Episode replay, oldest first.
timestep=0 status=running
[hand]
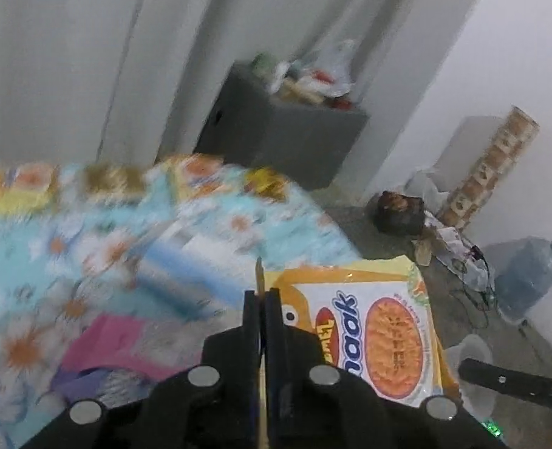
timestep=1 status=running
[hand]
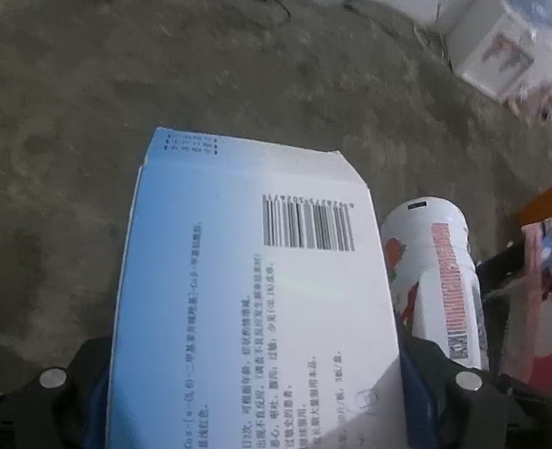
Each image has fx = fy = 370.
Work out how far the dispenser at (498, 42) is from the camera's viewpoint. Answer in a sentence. Its depth is about 106.4cm.
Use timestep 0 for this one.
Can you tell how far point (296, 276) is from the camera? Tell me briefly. Roughly 13.4cm.
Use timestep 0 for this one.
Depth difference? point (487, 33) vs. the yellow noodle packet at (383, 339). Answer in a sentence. That's about 117.3cm.
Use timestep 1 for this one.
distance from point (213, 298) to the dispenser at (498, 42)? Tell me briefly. Roughly 144.2cm.
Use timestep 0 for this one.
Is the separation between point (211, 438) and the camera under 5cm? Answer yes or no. no
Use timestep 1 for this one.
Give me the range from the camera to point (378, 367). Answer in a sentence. It's 8.9cm away.
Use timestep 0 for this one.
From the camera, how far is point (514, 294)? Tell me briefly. About 149.3cm from the camera.
